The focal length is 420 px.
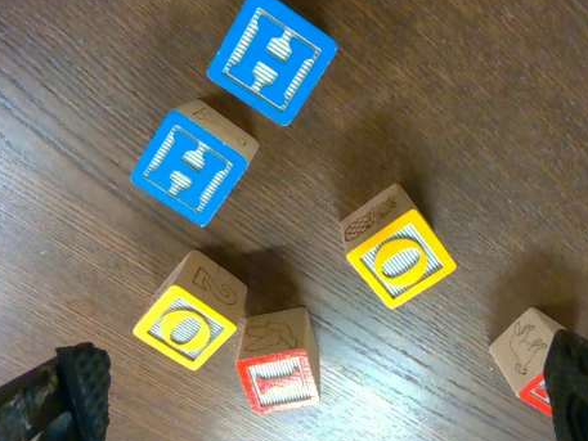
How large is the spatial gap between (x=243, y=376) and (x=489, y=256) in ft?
0.39

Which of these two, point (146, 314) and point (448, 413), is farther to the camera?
point (448, 413)

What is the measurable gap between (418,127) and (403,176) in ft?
0.07

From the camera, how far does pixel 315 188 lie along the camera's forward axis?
0.565 ft

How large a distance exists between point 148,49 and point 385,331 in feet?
0.51

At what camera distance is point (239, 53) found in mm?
126

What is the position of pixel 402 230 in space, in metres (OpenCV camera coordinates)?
(0.038, 0.004, 0.145)

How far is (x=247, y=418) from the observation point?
8.76 inches

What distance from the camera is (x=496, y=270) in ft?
0.60

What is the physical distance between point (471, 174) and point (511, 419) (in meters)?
0.14

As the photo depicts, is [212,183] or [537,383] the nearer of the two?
[537,383]

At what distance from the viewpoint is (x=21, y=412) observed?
0.07 metres

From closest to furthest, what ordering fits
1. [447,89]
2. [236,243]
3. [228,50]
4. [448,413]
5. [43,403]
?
[43,403], [228,50], [447,89], [236,243], [448,413]

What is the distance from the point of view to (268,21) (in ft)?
0.40

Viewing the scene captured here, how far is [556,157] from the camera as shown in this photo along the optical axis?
0.16m

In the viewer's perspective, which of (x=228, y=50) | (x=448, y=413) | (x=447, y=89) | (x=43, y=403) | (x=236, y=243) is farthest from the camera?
(x=448, y=413)

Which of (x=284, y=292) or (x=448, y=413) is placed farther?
(x=448, y=413)

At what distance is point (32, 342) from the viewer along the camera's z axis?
0.684 ft

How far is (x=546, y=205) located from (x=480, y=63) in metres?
0.07

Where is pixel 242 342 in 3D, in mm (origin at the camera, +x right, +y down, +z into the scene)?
(-22, 52, 180)

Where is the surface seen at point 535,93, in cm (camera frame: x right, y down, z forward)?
(9.2, -4.9, 15.3)

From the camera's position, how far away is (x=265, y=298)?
193 mm
